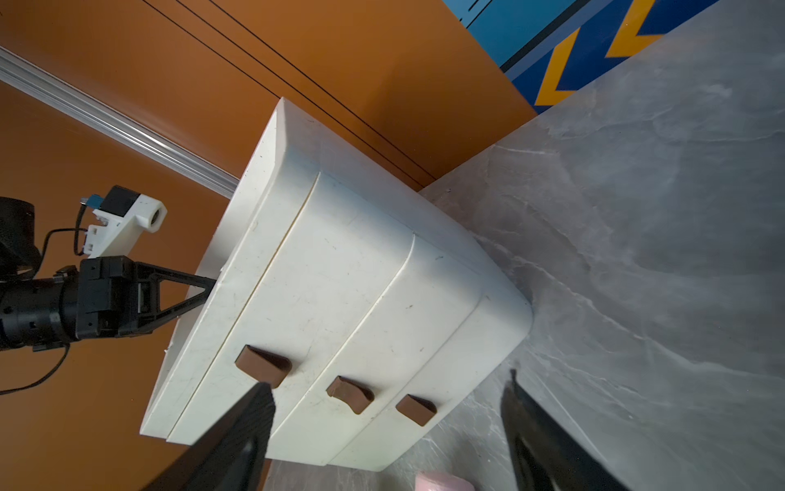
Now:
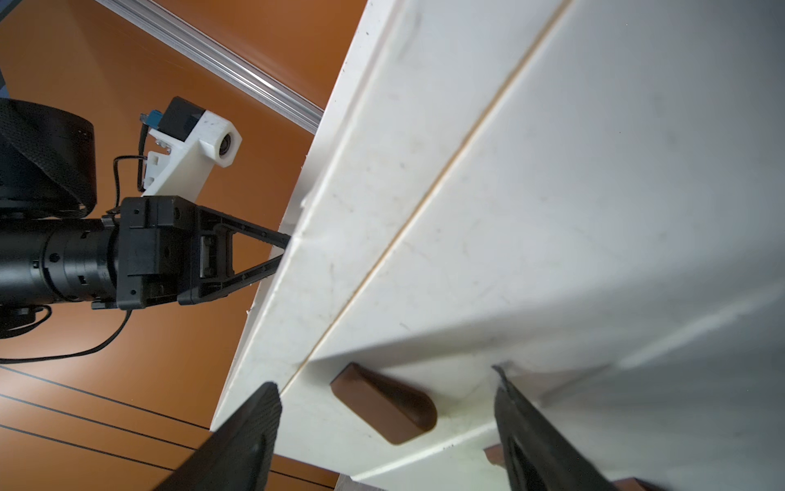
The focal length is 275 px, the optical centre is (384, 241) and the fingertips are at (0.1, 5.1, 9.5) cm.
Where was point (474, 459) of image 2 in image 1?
[324, 401]
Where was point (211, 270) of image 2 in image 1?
[145, 307]
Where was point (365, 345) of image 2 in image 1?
[251, 337]
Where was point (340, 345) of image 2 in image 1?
[239, 334]
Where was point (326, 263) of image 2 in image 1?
[232, 293]
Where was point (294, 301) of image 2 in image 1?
[216, 312]
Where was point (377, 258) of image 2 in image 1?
[253, 289]
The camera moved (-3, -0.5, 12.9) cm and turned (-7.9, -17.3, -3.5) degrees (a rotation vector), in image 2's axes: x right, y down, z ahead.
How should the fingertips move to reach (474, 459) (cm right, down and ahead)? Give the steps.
In image 1: (324, 401)
Lens distortion: small
Without the rotation = (324, 401) rotated by (7.9, 17.3, 3.5) degrees = (402, 350)
Shift in y = 350 - 459 = -109 px
Pixels from centre = 350 - 241 = 109 px
Depth = (focal length · move down - pixels from centre · move ahead) / shift = (275 · (-0.5) - 109 · 12.9) / (-109) = (-137.5 - 1406.1) / (-109) = -1543.6 / (-109) = 14.2 cm
Right of the camera ≈ 4.6 cm
Down from the camera ≈ 10.5 cm
Offset = (right, down, depth) - fingertips = (4.6, 10.5, 14.2) - (0.1, 5.1, 9.5) = (4.5, 5.4, 4.7) cm
Between the fingers? no
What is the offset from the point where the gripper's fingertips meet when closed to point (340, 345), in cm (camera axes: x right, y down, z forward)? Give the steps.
In image 1: (239, 334)
Lens distortion: small
Without the rotation = (239, 334) rotated by (7.9, 17.3, 3.5) degrees = (332, 281)
Shift in y = 281 - 345 = -64 px
Pixels from centre = 281 - 241 = 40 px
Depth = (focal length · move down - pixels from centre · move ahead) / shift = (275 · (-0.5) - 40 · 12.9) / (-64) = (-137.5 - 516) / (-64) = -653.5 / (-64) = 10.2 cm
Right of the camera ≈ -1.6 cm
Down from the camera ≈ 3.6 cm
Offset = (right, down, depth) - fingertips = (-1.6, 3.6, 10.2) - (0.1, 5.1, 9.5) = (-1.7, -1.5, 0.7) cm
Between the fingers? maybe
